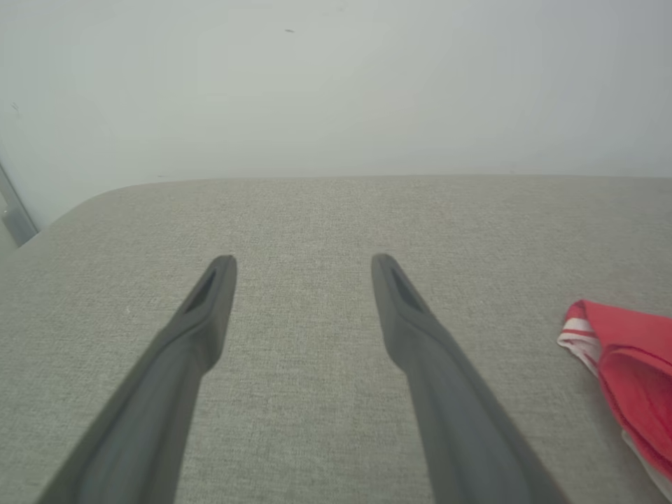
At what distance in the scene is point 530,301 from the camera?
24.6cm

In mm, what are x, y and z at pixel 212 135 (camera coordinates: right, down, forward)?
(-218, -207, 586)

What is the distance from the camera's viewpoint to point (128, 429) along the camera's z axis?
0.188ft

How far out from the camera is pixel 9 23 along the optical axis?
478mm

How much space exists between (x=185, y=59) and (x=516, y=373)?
1.947 feet

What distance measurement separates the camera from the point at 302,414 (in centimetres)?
18.6

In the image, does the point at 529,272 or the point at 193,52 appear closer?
the point at 529,272

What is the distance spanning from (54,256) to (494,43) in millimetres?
621

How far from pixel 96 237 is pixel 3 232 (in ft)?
1.785

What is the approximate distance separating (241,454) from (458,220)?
10.49 inches

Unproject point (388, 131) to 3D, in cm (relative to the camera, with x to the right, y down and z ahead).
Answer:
(8.7, -20.2, 57.3)

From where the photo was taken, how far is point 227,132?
0.582 metres

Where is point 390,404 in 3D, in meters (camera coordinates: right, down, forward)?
(0.030, 0.083, 0.191)

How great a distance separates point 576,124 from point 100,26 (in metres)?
0.771

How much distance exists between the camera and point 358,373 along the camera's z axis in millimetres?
205

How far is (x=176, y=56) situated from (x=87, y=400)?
0.519 metres

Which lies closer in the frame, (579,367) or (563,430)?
(563,430)

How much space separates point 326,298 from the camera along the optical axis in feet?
0.823

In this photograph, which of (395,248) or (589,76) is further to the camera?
(589,76)

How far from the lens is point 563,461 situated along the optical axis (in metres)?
0.169

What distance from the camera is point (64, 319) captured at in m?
0.243

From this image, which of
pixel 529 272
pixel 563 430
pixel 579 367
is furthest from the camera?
pixel 529 272

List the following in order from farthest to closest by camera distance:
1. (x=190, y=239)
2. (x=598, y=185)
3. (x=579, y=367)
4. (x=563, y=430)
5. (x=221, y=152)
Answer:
(x=221, y=152), (x=598, y=185), (x=190, y=239), (x=579, y=367), (x=563, y=430)
